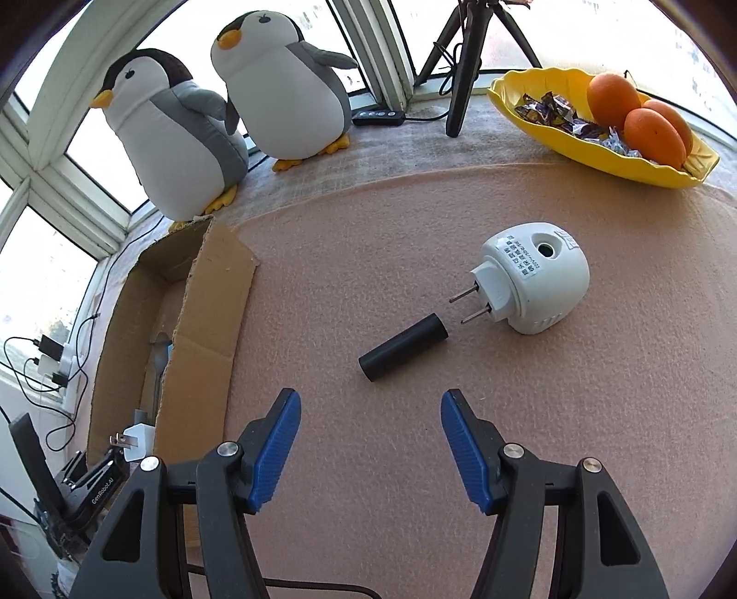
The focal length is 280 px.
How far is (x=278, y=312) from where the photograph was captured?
215 mm

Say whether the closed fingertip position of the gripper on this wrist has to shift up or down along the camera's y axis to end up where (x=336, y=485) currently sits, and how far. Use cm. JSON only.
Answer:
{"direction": "down", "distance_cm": 6.2}

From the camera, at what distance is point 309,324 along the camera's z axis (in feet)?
0.660

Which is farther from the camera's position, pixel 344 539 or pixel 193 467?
pixel 344 539

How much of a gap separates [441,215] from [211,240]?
0.177 m

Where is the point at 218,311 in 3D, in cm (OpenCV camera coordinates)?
(-11.4, -0.7, 19.2)

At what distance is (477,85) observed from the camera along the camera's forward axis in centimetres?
26.6

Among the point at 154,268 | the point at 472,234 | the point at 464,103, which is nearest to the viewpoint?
the point at 472,234

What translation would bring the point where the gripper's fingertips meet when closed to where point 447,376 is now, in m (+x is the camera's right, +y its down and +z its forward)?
(0.043, -0.005, 0.027)

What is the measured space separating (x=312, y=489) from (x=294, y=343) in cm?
10.1

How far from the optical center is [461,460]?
0.268 feet

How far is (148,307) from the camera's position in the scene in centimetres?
26.3

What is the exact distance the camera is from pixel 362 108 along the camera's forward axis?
1.014ft

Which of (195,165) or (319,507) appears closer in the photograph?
(319,507)

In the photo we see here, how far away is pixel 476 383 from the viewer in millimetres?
149

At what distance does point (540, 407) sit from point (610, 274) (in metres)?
0.107

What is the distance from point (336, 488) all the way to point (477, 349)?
11.8cm

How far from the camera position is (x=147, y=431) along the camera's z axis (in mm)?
132

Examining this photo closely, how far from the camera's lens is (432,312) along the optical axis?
175mm

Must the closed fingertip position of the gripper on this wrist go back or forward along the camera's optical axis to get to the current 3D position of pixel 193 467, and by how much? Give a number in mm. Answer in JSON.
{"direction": "back", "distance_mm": 62}

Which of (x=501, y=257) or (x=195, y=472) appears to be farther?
(x=501, y=257)

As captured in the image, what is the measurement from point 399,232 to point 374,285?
0.159 feet

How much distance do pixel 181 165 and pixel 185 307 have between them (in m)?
0.252

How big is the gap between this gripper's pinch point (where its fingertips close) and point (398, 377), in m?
0.039

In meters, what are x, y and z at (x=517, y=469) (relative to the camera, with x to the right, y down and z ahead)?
(0.041, 0.042, 0.064)

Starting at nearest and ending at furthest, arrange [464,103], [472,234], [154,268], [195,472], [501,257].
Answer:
[195,472] < [501,257] < [472,234] < [464,103] < [154,268]

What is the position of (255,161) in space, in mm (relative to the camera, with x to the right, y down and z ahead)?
(-174, -242, 359)
